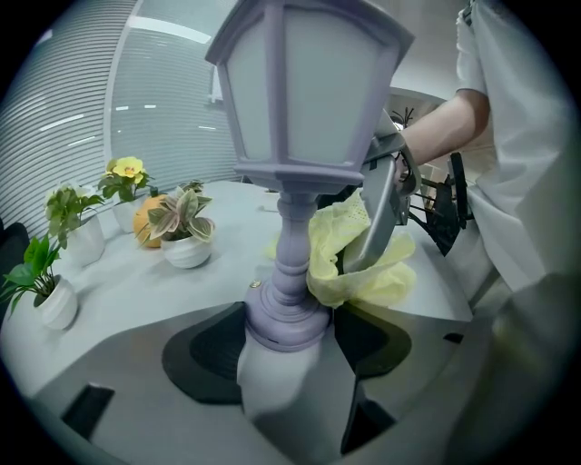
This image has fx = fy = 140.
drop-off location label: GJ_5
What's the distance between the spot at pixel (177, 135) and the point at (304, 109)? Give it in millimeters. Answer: Approx. 882 millimeters.
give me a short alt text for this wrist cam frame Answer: Purple lantern-style lamp on a white table with potted plants
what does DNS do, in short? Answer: Translates domain names into IP addresses
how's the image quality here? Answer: Bright, a bit soft, fisheye with dark corners
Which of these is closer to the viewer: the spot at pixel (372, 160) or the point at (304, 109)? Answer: The point at (304, 109).
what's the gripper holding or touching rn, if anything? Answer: The base of a lilac lantern-style lamp
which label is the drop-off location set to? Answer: The drop-off location label is GJ_5.
